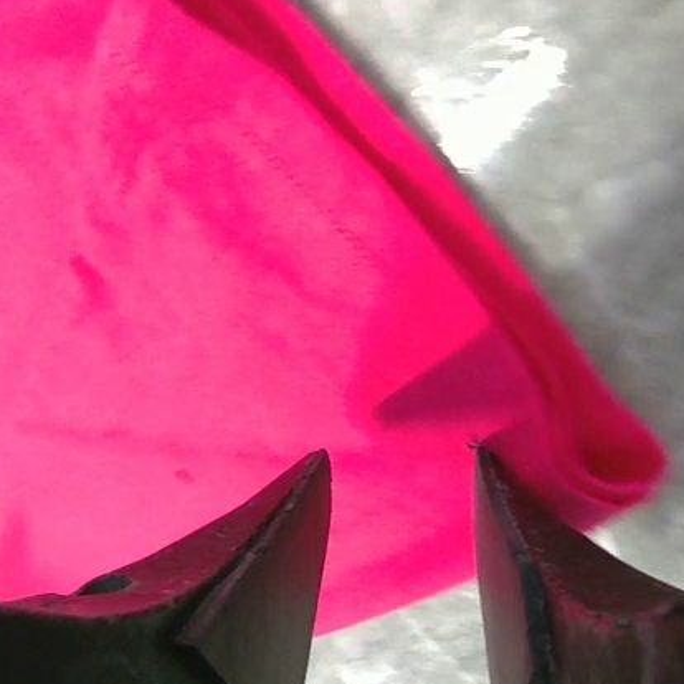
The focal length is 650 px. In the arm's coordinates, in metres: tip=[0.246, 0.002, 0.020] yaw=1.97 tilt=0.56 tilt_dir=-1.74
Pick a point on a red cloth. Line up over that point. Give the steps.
Red cloth: pixel (180, 266)
Where the gripper would land: (424, 440)
Error right in the image ≈ -0.068 m
Error up in the image ≈ 0.033 m
Image right, in the arm's axes = (cos(yaw), sin(yaw)) = (cos(1.97), sin(1.97)) = (-0.389, 0.921)
Image up, in the arm's axes = (-sin(yaw), cos(yaw)) = (-0.921, -0.389)
Move = error right × image right + error up × image up = -0.068 × (-0.389, 0.921) + 0.033 × (-0.921, -0.389) = (-0.004, -0.075) m
Goal = tip + move = (0.246, 0.002) + (-0.004, -0.075) = (0.242, -0.073) m
Length of the move = √((-0.004)² + (-0.075)²) = 0.075 m
Lined up before the move (within 0.02 m)? 0.075 ≥ 0.02, so no
